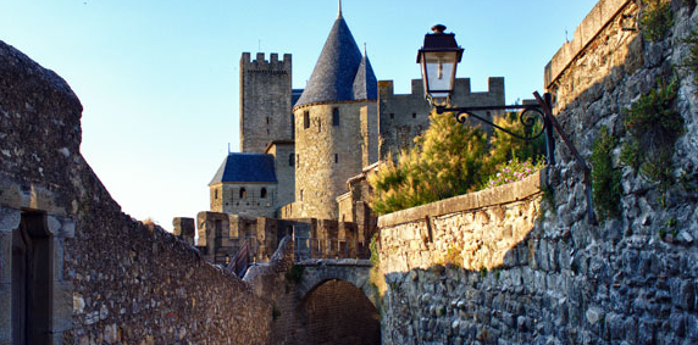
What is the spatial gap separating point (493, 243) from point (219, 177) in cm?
3909

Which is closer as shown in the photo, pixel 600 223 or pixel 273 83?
pixel 600 223

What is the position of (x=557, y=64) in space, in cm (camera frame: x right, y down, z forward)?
(150, -78, 535)

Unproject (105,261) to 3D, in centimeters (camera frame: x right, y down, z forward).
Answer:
(-235, 86, 689)

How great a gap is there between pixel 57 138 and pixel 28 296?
53.0 inches

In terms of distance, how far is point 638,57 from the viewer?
3.94 m

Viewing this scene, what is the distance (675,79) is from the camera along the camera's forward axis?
3.56m

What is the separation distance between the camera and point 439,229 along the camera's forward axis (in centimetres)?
892

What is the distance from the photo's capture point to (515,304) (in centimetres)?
667

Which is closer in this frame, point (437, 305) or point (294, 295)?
point (437, 305)

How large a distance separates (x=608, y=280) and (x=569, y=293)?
2.72 ft

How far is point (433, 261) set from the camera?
30.0 ft

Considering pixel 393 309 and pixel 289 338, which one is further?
pixel 289 338

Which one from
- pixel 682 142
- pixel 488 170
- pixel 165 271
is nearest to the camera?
pixel 682 142

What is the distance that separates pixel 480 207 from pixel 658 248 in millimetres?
3886

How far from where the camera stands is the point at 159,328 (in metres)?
8.39

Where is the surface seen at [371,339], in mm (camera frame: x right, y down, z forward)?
(666, 4968, 21579)

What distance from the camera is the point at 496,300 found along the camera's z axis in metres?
7.24

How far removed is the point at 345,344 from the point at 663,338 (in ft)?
56.6

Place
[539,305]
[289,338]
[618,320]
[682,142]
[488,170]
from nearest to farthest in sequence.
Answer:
[682,142] < [618,320] < [539,305] < [488,170] < [289,338]

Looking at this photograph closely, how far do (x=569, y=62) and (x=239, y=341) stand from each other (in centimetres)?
918

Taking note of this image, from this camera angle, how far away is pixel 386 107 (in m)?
30.9

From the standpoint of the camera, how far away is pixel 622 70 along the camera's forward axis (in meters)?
4.15
